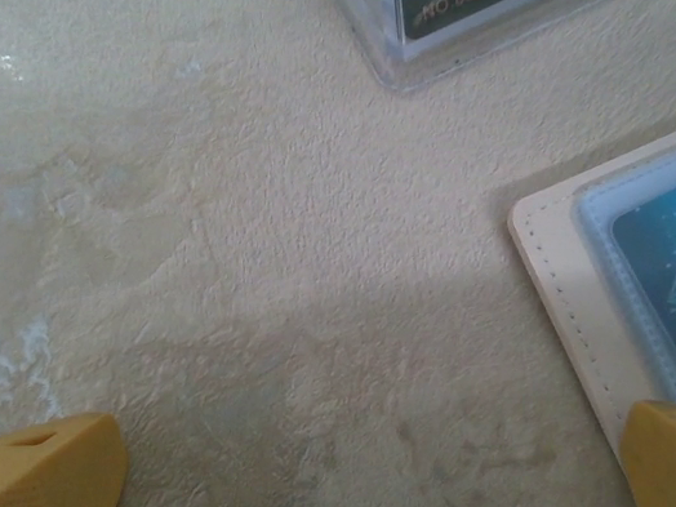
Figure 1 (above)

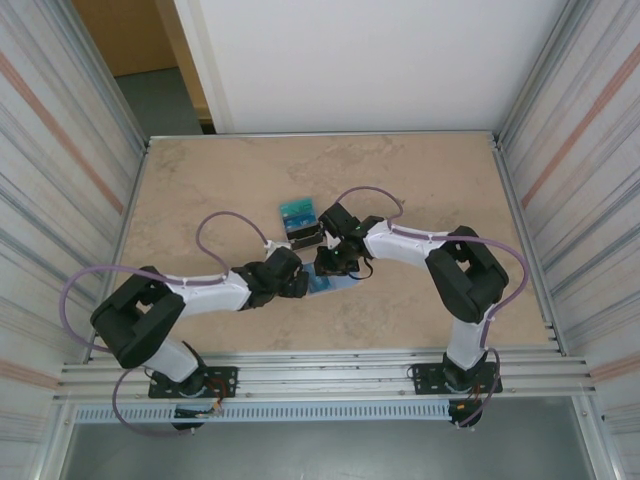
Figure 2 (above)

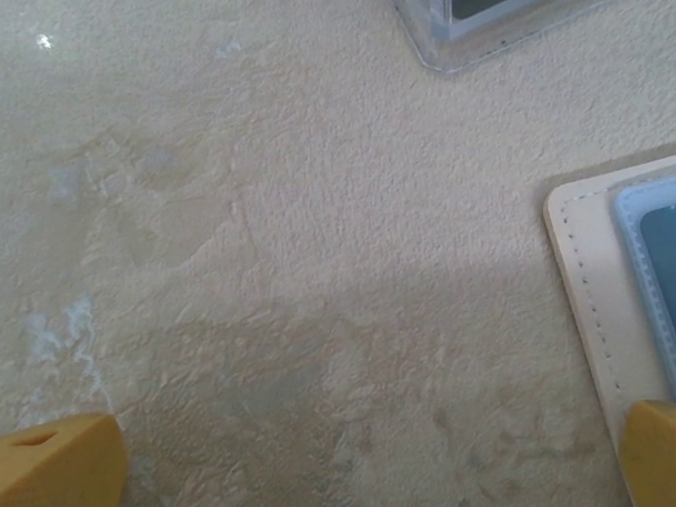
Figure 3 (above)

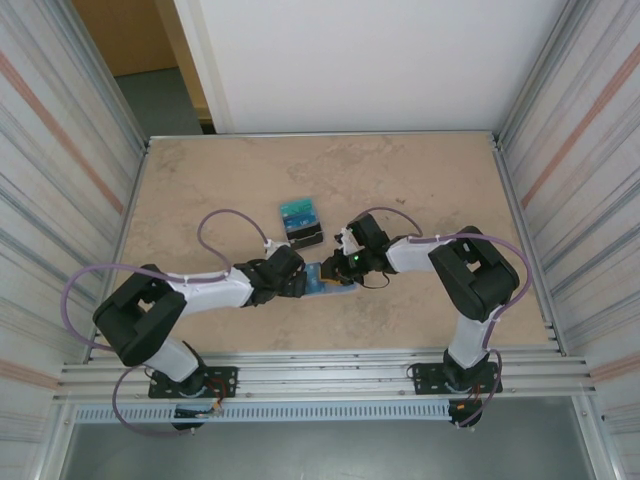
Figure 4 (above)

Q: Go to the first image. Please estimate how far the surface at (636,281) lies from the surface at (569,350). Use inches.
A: 0.7 in
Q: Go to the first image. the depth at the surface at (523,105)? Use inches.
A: 4.2 in
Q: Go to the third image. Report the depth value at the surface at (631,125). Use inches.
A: 3.9 in
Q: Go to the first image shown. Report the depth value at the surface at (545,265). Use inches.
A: 4.0 in
